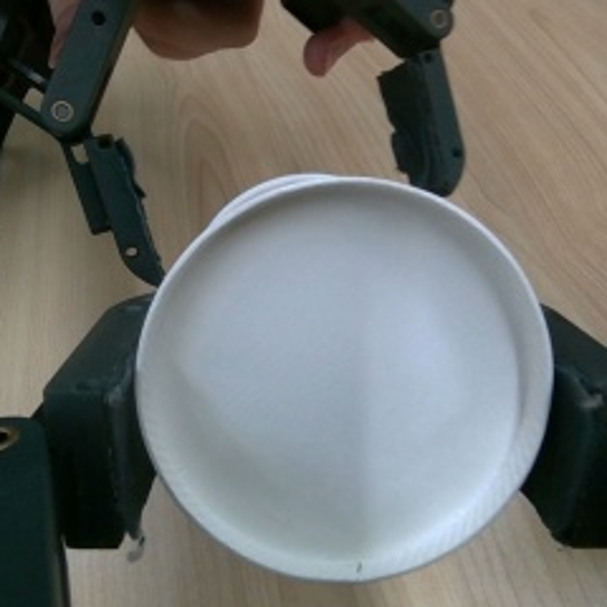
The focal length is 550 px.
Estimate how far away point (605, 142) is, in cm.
26.9
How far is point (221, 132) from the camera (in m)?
0.324
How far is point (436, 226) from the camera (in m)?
0.075
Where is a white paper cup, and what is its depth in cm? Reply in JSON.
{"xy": [345, 357], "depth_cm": 7.8}
